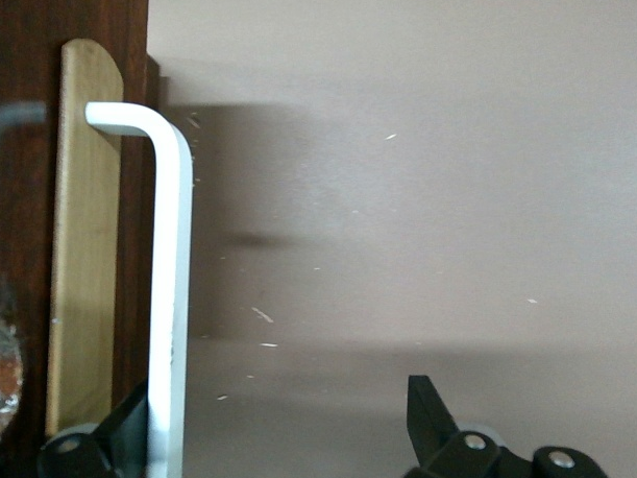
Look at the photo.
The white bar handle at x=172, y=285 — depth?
4.9 inches
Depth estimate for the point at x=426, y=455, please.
5.0 inches
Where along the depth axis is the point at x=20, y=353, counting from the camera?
4.6 inches
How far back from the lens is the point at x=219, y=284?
11.1 inches
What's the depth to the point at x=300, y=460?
10.8 inches
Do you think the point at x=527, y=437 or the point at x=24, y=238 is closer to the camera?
the point at x=24, y=238
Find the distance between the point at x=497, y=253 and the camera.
10.4 inches
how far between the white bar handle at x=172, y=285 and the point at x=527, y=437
10.0 inches
